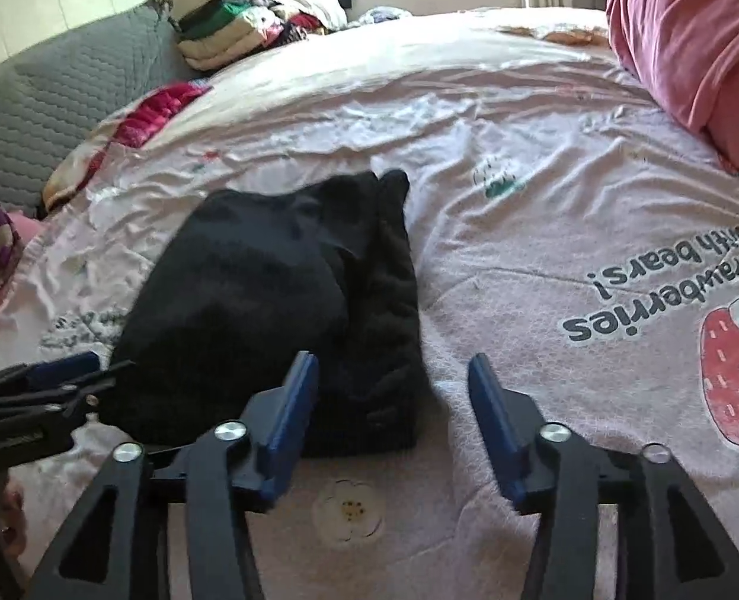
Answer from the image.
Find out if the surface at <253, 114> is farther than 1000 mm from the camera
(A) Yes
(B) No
B
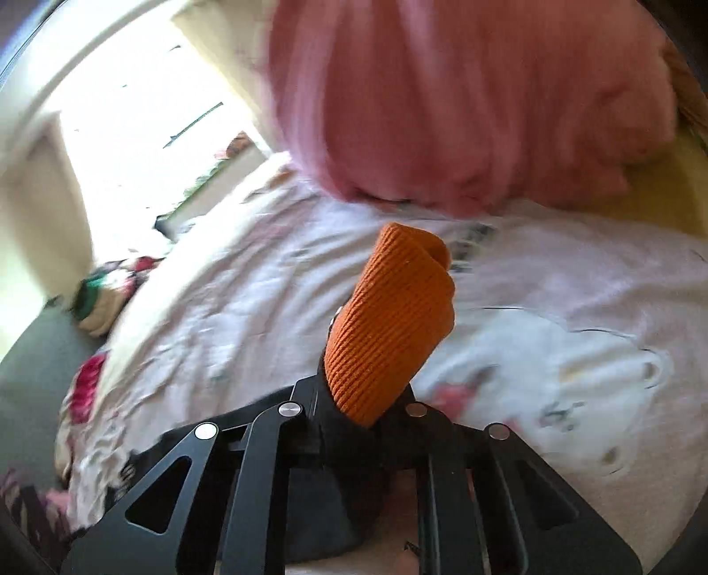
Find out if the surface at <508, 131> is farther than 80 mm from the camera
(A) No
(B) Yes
B
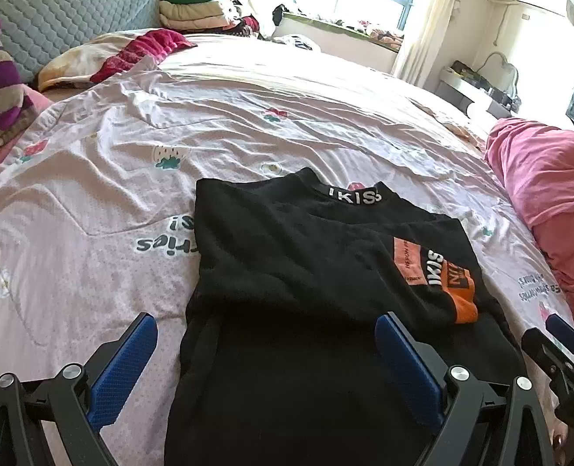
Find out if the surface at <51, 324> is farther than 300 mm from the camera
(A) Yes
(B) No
B
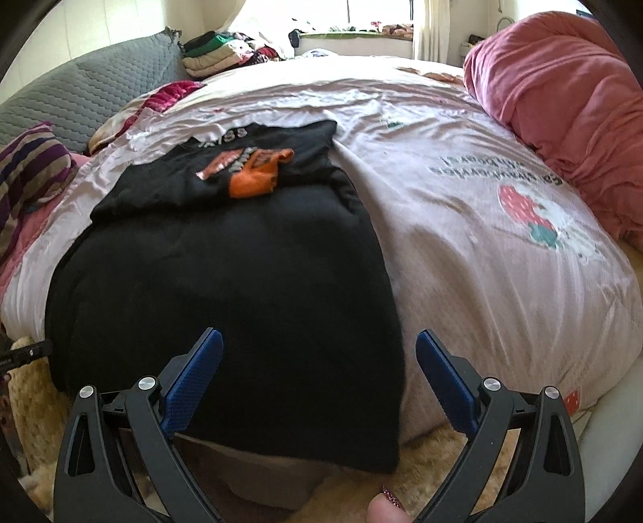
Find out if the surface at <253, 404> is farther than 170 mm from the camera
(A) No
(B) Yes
A
